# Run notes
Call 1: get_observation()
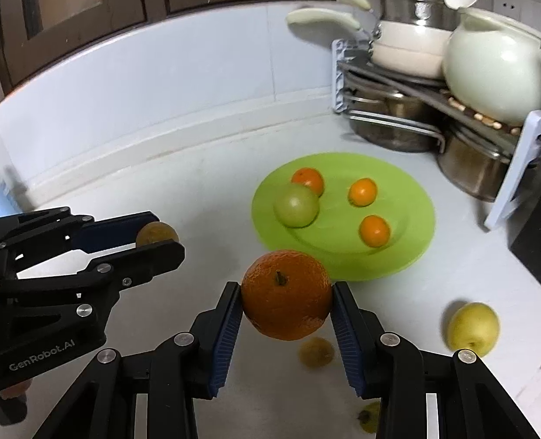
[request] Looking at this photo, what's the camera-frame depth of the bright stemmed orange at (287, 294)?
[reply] approximately 9.8 centimeters
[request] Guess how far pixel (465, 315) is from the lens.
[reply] approximately 16.7 centimeters
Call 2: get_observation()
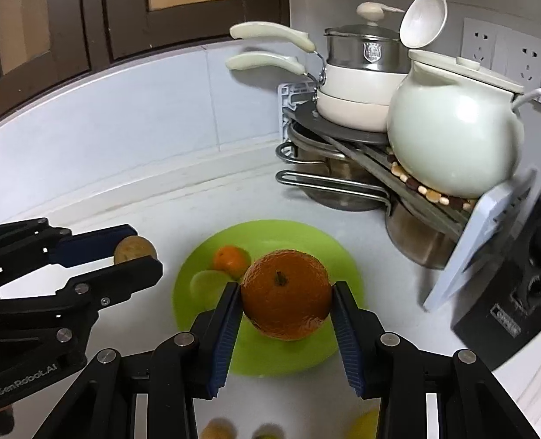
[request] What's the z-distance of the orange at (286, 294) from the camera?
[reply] approximately 9.9 centimeters
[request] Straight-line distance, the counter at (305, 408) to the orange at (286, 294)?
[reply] approximately 18.8 centimeters
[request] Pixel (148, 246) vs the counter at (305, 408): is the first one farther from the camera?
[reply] no
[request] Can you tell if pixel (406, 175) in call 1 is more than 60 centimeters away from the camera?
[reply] no
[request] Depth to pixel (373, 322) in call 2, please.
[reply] approximately 8.4 centimeters
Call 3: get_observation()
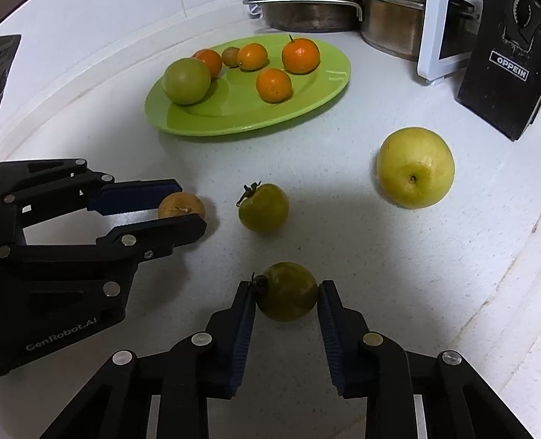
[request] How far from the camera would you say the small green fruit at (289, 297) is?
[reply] approximately 11.0 centimeters
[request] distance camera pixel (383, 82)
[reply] approximately 24.3 centimeters
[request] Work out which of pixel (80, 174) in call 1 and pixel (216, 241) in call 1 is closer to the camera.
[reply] pixel (216, 241) in call 1
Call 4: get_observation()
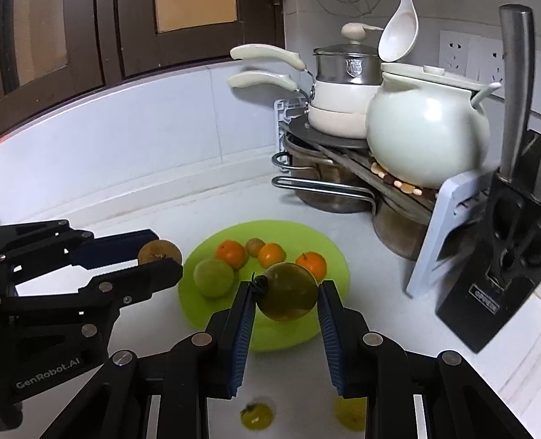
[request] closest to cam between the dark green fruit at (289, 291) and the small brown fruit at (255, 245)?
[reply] the dark green fruit
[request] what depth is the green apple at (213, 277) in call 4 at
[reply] approximately 31.0 centimeters
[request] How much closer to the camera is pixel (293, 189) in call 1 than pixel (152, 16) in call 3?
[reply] 7.5 centimeters
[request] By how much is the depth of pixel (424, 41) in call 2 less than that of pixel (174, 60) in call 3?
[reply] 13.5 centimeters
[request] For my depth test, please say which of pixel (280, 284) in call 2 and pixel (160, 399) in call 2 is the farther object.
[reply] pixel (280, 284) in call 2
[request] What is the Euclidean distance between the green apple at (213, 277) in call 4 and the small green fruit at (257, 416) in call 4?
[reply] approximately 16.7 centimeters
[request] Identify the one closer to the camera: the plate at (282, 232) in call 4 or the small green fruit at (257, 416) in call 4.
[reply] the small green fruit
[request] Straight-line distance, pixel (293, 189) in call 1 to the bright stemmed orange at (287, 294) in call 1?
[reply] approximately 19.8 centimeters
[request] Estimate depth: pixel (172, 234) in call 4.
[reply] approximately 45.1 centimeters
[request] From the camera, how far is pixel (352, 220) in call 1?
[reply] approximately 30.7 centimeters
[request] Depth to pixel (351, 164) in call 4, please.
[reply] approximately 34.2 centimeters
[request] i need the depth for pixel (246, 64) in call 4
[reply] approximately 46.4 centimeters
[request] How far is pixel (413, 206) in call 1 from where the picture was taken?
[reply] approximately 29.9 centimeters
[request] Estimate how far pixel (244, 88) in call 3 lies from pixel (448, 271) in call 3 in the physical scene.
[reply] approximately 24.7 centimeters
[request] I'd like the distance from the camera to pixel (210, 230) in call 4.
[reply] approximately 45.5 centimeters
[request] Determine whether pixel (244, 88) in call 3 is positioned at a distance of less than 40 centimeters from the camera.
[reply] yes
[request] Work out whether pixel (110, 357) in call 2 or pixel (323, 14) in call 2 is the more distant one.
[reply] pixel (323, 14) in call 2
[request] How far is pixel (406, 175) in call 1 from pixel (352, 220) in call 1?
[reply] approximately 11.2 centimeters
